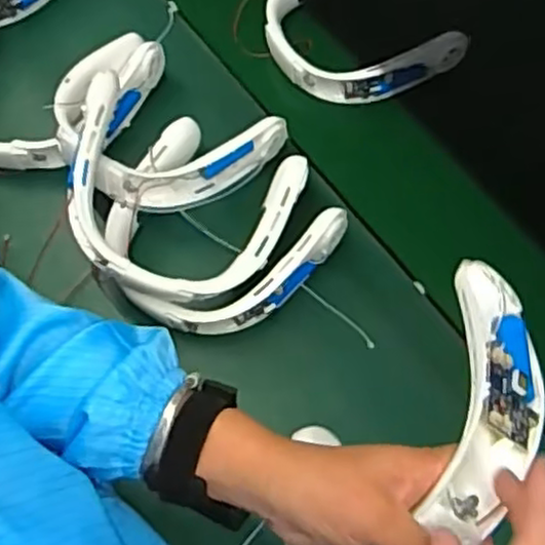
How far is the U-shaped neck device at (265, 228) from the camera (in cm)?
71.0
